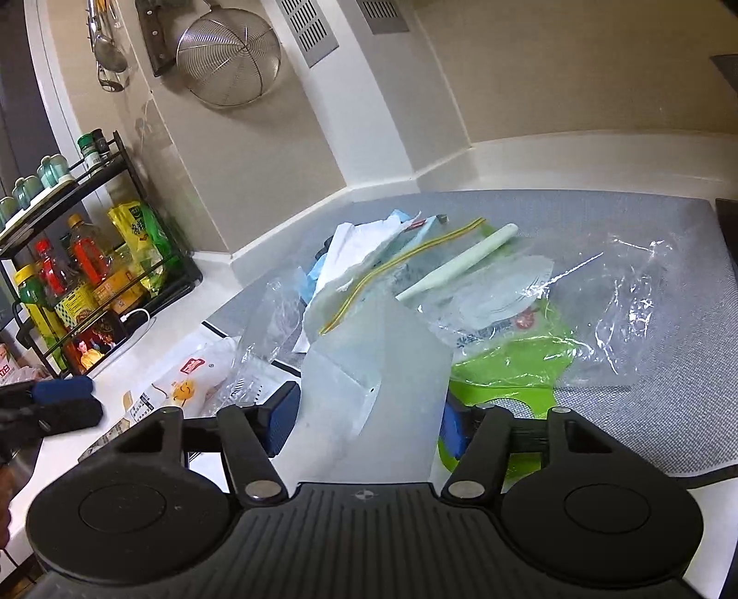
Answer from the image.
(1) Find the yellow strip and give the pixel.
Solution: 378,271
(2) how far between the surface at 622,337 and the bright green wrapper at 508,364
Answer in centimetres.
Solution: 6.0 cm.
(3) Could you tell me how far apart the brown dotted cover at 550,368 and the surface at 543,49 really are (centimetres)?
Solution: Not visible.
